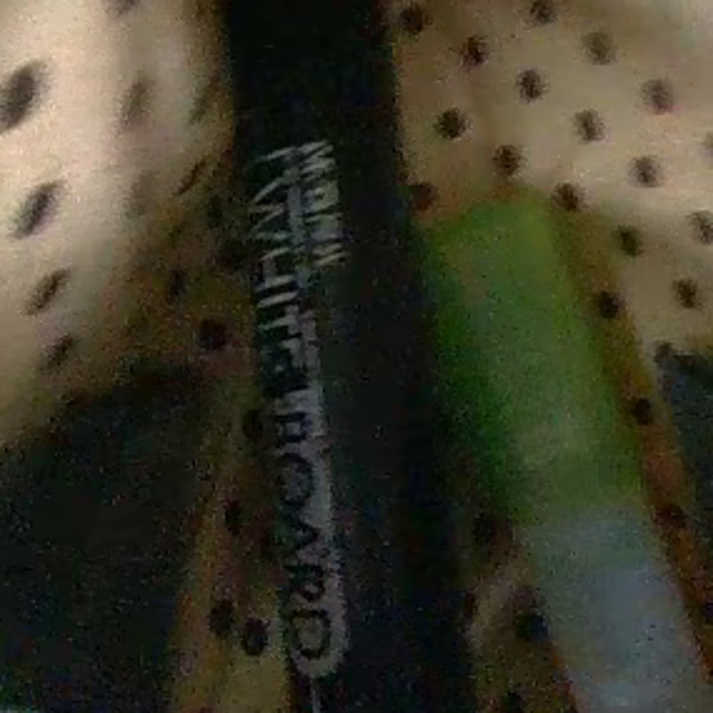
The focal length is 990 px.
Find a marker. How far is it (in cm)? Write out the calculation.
Position in the image: (379, 661)
Edge pixels: (257, 342), (424, 324)
Span in the image = √((424 − 257)² + (342 − 324)²) = 168 px
Physical span ≈ 1.7 cm
Depth = focal length × physical span ÷ span in the image = 990 × 1.7 ÷ 168 = 10.0 cm
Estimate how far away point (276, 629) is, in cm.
10.7
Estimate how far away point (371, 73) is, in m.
0.100
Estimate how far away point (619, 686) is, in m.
0.110
